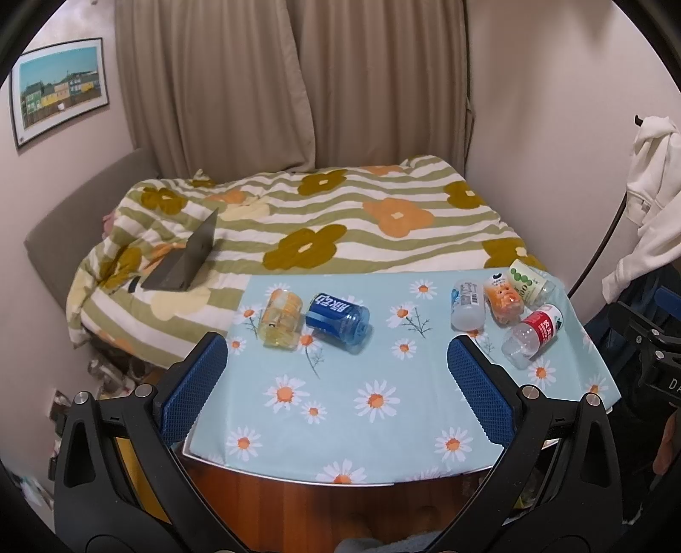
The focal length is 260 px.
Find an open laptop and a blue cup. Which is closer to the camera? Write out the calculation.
Open laptop: pixel (187, 260), depth ≈ 75.2 cm
Blue cup: pixel (339, 321), depth ≈ 38.3 cm
Depths: 38.3 < 75.2
Closer: blue cup
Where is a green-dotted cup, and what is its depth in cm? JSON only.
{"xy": [528, 281], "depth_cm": 40.9}
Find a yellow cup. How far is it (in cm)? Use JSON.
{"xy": [281, 317], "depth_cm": 39.6}
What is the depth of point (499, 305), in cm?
39.2
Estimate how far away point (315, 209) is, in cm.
112.8
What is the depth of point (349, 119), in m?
1.409
